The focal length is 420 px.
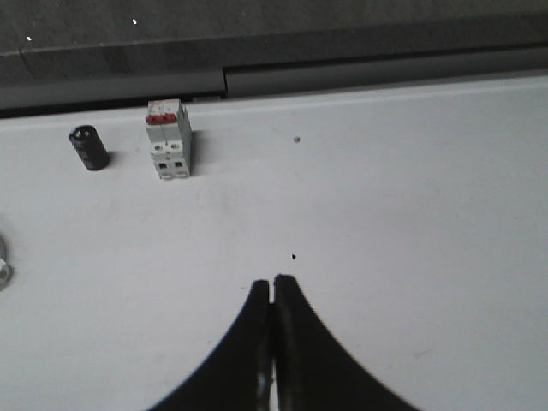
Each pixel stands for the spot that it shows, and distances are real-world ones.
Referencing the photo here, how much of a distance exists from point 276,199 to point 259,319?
37.6 cm

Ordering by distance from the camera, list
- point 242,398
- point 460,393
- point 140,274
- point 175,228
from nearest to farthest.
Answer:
point 242,398 < point 460,393 < point 140,274 < point 175,228

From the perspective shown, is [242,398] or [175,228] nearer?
[242,398]

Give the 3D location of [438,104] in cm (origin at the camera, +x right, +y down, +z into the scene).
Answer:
(21.9, -11.9, 55.5)

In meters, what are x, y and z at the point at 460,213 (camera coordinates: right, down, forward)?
(0.196, 0.019, 0.440)

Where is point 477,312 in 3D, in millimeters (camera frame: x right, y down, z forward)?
(179, 102, 369)

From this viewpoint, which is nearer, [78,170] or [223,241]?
[223,241]

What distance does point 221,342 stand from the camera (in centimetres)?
8.1

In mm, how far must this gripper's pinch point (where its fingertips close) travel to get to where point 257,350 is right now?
39

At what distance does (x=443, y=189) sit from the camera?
46.3cm

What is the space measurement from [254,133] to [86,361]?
313 millimetres

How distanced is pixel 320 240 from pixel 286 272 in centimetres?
5.1

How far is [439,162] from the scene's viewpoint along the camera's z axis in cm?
48.9

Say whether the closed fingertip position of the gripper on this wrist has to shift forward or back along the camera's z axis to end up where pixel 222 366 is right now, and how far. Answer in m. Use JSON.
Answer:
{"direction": "back", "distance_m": 0.044}

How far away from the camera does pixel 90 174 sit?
19.72 inches

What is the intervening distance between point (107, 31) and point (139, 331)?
35.8cm

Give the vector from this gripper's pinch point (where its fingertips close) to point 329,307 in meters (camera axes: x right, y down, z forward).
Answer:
(0.049, 0.069, 0.262)

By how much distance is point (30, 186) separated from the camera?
49.4cm

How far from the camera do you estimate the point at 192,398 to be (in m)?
0.063

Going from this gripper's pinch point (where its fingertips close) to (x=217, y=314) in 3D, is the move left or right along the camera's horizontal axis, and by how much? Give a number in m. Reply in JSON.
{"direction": "left", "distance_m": 0.052}

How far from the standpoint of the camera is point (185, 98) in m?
0.581

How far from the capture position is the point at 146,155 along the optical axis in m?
0.517

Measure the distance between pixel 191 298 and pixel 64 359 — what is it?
0.114 m

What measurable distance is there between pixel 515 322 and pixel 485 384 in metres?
0.064

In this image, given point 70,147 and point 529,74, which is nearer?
point 70,147

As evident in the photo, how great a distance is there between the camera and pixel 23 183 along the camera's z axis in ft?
1.634

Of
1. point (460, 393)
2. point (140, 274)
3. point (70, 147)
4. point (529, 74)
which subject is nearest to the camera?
point (460, 393)
